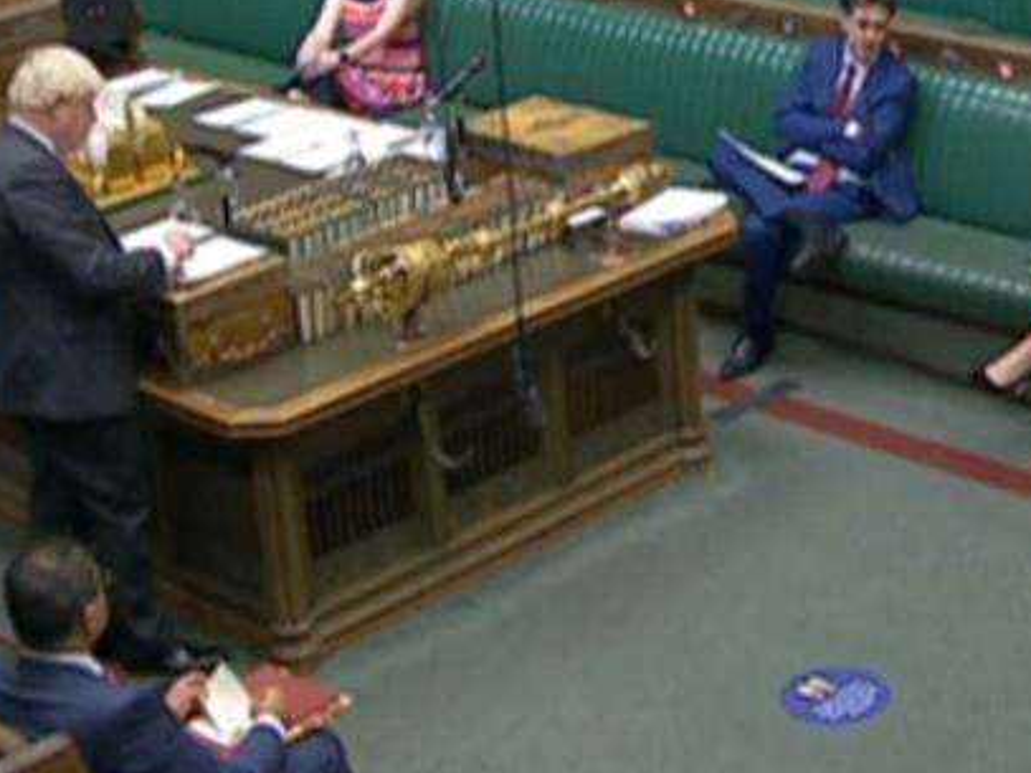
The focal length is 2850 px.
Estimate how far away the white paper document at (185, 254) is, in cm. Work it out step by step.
Opposite edges: (121, 237), (269, 250)
Real size ≈ 34.5 cm
Apparent size = √((269 - 121)² + (250 - 237)²) = 149 px
Distance = focal length × real size / apparent size = 2850 × 34.5 / 149 = 659.9 cm
